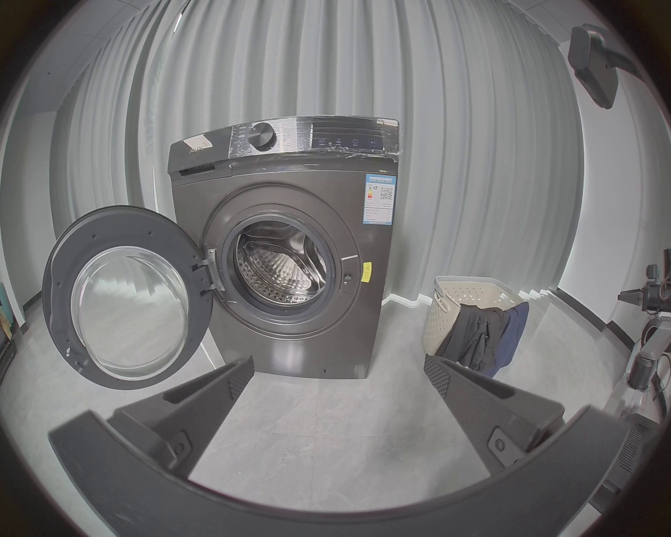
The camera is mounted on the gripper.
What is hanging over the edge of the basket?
Some dark clothes, black and navy blue, are draped over the edge of the basket.
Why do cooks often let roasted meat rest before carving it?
So it keeps more of its juices.
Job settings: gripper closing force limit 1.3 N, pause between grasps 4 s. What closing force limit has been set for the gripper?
1.3 N
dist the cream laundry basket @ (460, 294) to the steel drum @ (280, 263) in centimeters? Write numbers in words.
Eighty-four centimetres.
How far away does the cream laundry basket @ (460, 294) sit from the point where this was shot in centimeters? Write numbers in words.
Seventy-five centimetres.
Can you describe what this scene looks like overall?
A dark grey front-loading appliance stands on a pale floor in front of a long, pleated light grey curtain. Off to one side there is a container with fabric in it, and robot equipment shows at the right edge. The gripper's two dark jaws reach in from the bottom of the view.
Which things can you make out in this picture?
I can see a washing machine, a laundry basket, dark clothes, a curtain, gripper jaws and parts of some robot equipment.
